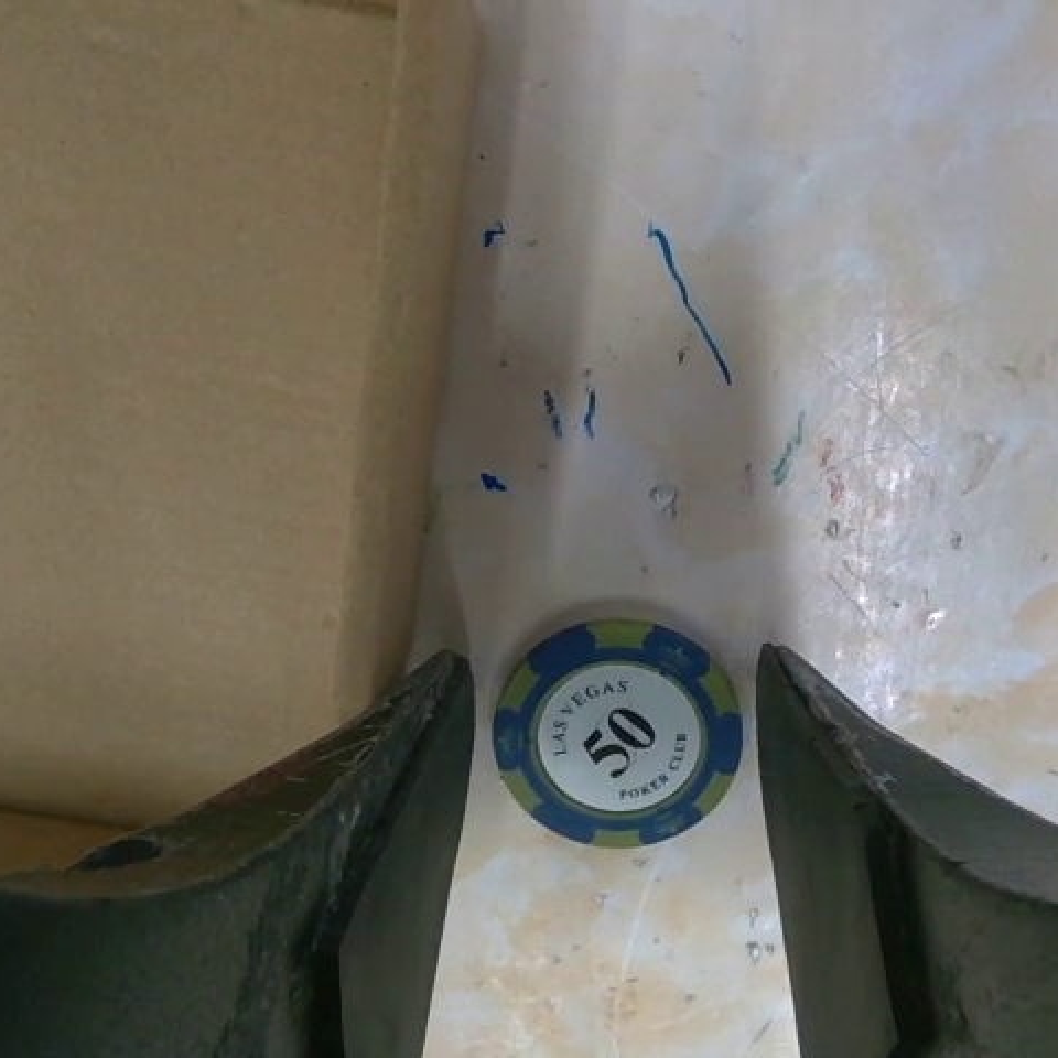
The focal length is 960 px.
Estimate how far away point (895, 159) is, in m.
0.130
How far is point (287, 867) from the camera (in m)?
0.070
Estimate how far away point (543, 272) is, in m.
0.134
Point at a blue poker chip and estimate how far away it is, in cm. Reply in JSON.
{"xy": [616, 732], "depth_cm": 15.2}
